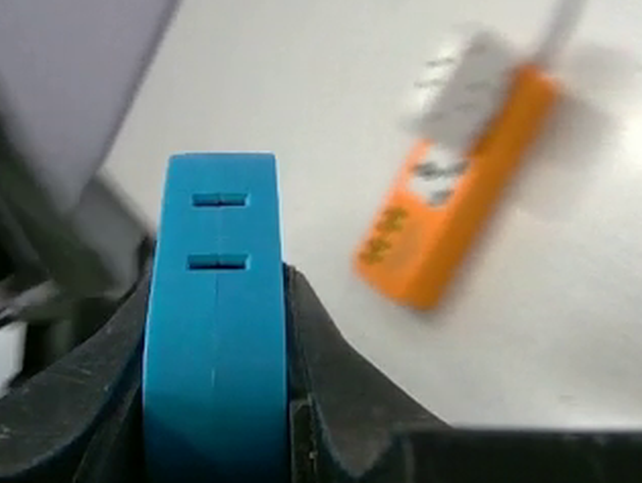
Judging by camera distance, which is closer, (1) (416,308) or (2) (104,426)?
(2) (104,426)

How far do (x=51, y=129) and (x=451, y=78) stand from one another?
1.671 ft

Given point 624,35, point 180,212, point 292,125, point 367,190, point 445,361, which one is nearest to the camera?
point 180,212

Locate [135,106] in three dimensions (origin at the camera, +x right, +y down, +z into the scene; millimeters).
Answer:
(-193, -140, 813)

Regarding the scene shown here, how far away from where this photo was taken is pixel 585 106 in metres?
0.455

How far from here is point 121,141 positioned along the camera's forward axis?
0.819 metres

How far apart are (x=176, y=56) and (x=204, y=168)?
68.2 cm

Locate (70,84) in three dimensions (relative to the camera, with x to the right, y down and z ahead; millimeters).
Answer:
(-254, -159, 786)

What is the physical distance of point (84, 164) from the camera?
0.835m

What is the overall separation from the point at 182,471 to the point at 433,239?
386 millimetres

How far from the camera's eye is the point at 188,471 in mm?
98

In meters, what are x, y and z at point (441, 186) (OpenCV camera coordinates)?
(0.070, -0.033, 0.477)

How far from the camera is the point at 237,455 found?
98mm

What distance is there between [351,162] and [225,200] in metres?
0.454

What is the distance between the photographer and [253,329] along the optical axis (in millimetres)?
105

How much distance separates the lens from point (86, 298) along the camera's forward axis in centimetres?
23.0

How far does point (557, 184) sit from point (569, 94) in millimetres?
53

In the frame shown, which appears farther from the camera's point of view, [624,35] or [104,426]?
[624,35]

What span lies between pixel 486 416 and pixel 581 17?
9.26 inches

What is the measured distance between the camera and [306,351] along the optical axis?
0.341 ft

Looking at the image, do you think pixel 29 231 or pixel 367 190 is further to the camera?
pixel 367 190

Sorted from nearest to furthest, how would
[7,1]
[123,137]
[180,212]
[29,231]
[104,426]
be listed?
1. [104,426]
2. [180,212]
3. [29,231]
4. [7,1]
5. [123,137]

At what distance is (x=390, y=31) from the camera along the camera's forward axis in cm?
57.7
